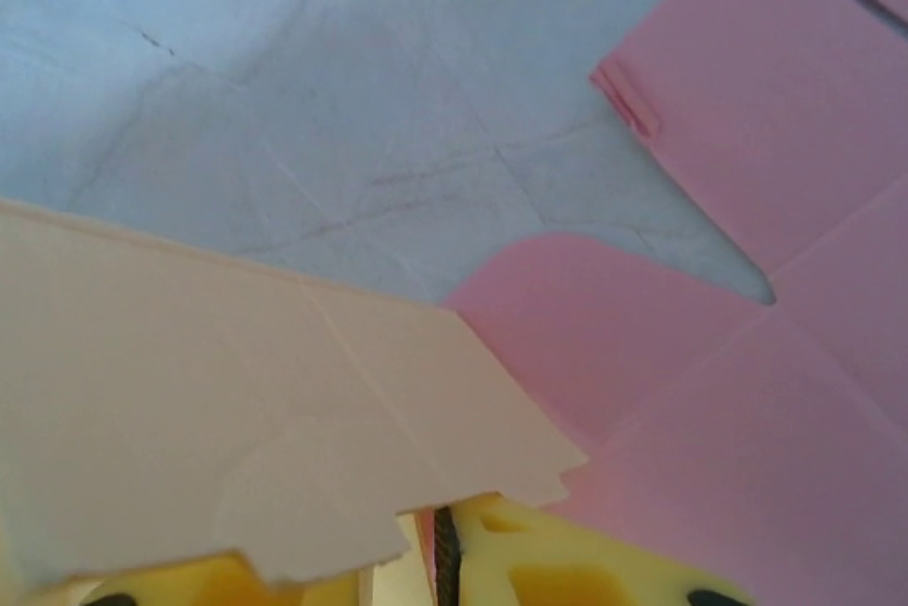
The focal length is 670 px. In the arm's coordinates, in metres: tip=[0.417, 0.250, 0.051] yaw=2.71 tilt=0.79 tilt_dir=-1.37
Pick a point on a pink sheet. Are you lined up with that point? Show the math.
Pink sheet: at (748, 421)
Spot straight below the gripper: (510, 483)
Error right in the image ≈ 0.041 m
Error up in the image ≈ 0.012 m
Image right, in the arm's axes = (cos(yaw), sin(yaw)) = (cos(2.71), sin(2.71)) = (-0.908, 0.418)
Image up, in the arm's axes = (-sin(yaw), cos(yaw)) = (-0.418, -0.908)
Move = error right * image right + error up * image up = 0.041 * (-0.908, 0.418) + 0.012 * (-0.418, -0.908) = (-0.042, 0.006) m
Target = tip + move = (0.417, 0.250) + (-0.042, 0.006) = (0.375, 0.256) m
Distance to move = sqrt((-0.042)^2 + 0.006^2) = 0.042 m
Lined up (within 0.02 m)? 0.042 >= 0.02, so no
